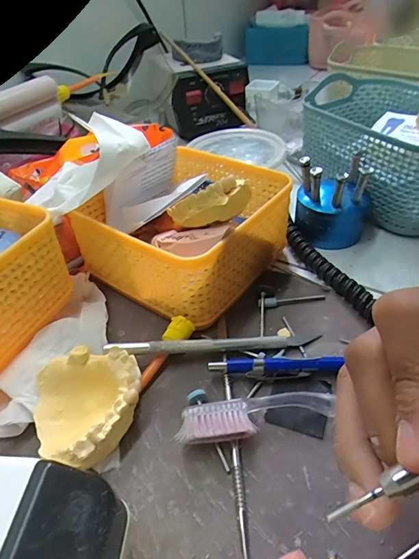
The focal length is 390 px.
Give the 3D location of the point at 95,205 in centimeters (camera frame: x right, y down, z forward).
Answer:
(-9.1, -5.9, 31.2)

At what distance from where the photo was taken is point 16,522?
127 mm

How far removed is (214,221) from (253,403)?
0.134m

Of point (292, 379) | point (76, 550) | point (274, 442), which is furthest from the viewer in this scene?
point (292, 379)

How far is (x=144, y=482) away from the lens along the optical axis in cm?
19.7

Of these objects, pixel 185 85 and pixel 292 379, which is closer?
pixel 292 379

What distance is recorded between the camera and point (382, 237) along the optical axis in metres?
0.342

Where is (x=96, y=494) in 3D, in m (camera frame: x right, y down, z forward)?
(-0.042, 0.080, 0.144)

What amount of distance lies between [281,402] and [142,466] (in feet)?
0.268

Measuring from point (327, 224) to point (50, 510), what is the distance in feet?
0.881

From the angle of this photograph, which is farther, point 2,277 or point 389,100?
point 389,100

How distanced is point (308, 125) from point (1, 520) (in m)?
0.370

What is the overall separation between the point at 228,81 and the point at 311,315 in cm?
36.5

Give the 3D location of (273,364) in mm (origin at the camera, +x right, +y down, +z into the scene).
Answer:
(38, 51, 231)

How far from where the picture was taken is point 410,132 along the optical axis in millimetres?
369

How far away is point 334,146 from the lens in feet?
1.158

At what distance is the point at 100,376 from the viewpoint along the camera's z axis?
0.229m

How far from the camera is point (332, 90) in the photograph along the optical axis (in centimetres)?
47.5

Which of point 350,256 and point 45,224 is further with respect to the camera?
point 350,256

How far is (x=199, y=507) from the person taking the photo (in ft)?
0.616

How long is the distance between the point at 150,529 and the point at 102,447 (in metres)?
0.045

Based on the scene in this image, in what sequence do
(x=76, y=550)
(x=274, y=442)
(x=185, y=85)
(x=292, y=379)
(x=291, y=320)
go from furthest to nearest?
(x=185, y=85) → (x=291, y=320) → (x=292, y=379) → (x=274, y=442) → (x=76, y=550)

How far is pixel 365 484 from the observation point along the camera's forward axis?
12.2cm
